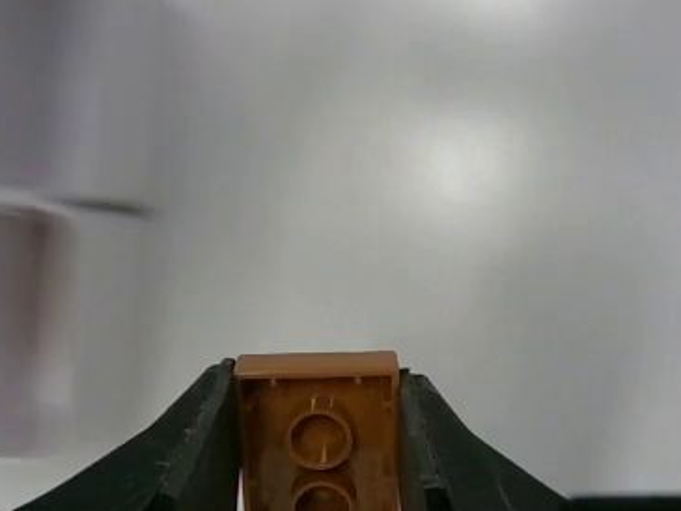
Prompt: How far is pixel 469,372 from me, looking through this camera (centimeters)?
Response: 28.8 cm

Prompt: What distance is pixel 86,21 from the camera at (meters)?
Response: 0.307 m

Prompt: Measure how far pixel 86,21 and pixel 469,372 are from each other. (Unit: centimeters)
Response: 21.2 cm

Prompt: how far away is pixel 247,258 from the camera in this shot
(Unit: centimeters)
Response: 30.5 cm

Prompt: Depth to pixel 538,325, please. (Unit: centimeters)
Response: 28.2 cm

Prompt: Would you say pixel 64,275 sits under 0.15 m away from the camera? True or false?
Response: false

